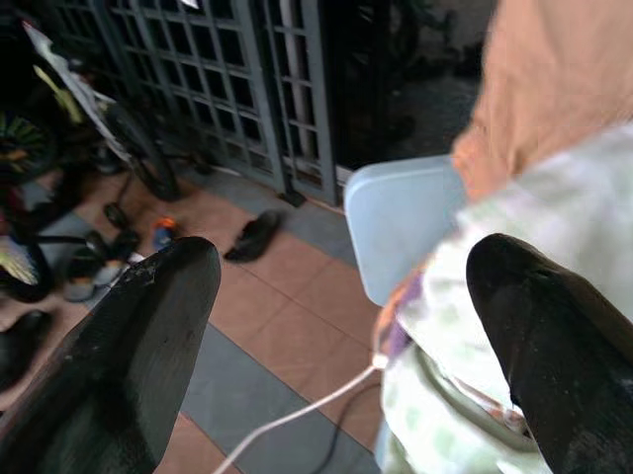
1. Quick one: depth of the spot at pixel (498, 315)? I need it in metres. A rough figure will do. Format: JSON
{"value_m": 0.09}
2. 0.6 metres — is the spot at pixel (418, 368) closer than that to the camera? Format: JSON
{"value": true}
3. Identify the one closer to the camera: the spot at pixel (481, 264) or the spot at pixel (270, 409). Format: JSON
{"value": "spot at pixel (481, 264)"}
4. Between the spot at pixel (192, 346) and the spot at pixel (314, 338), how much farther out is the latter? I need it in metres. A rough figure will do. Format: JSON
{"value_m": 0.89}
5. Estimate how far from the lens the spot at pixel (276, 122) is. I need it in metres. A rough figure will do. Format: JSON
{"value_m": 1.18}
